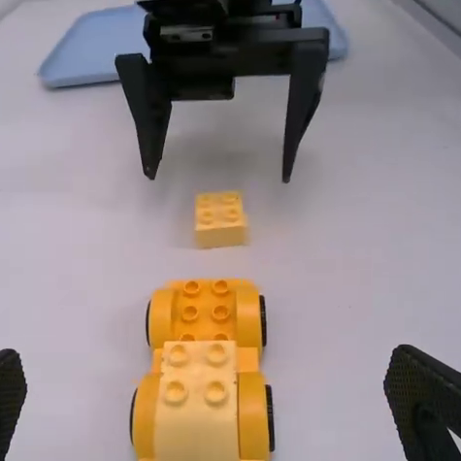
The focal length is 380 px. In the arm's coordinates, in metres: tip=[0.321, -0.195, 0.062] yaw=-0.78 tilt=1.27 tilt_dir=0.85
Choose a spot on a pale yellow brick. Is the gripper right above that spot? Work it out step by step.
Pale yellow brick: at (196, 403)
Spot straight below the gripper: (236, 450)
Gap right in the image ≈ -0.015 m
Gap up in the image ≈ 0.016 m
Image right, in the arm's axes = (cos(yaw), sin(yaw)) = (cos(-0.78), sin(-0.78)) = (0.711, -0.703)
Image up, in the arm's axes = (-sin(yaw), cos(yaw)) = (0.703, 0.711)
Move = gap right × image right + gap up × image up = -0.015 × (0.711, -0.703) + 0.016 × (0.703, 0.711) = (0.001, 0.022) m
New position = tip + move = (0.321, -0.195) + (0.001, 0.022) = (0.322, -0.173) m
Length of the move = √(0.001² + 0.022²) = 0.022 m
Lined up (within 0.02 m)? 0.022 ≥ 0.02, so no
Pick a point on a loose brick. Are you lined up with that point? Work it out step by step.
Loose brick: at (219, 220)
Spot straight below the gripper: (236, 450)
Gap right in the image ≈ -0.004 m
Gap up in the image ≈ 0.139 m
Image right, in the arm's axes = (cos(yaw), sin(yaw)) = (cos(-0.78), sin(-0.78)) = (0.711, -0.703)
Image up, in the arm's axes = (-sin(yaw), cos(yaw)) = (0.703, 0.711)
Move = gap right × image right + gap up × image up = -0.004 × (0.711, -0.703) + 0.139 × (0.703, 0.711) = (0.095, 0.102) m
New position = tip + move = (0.321, -0.195) + (0.095, 0.102) = (0.416, -0.093) m
Length of the move = √(0.095² + 0.102²) = 0.139 m
Lined up (within 0.02 m)? 0.139 ≥ 0.02, so no
